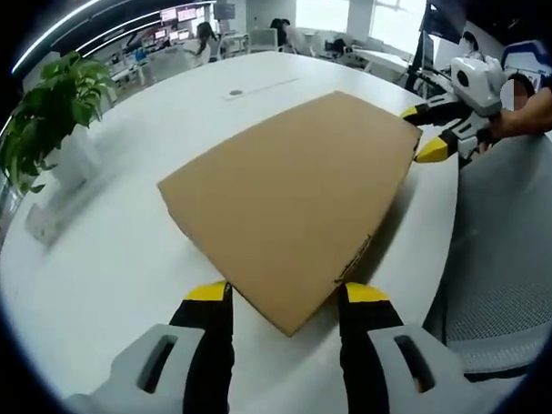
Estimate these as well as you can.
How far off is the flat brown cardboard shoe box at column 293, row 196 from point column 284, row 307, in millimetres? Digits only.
75
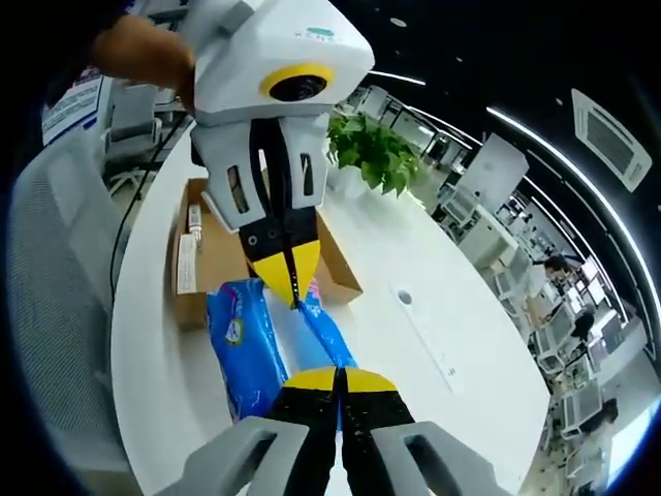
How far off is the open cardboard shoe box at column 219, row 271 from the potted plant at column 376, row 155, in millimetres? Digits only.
545
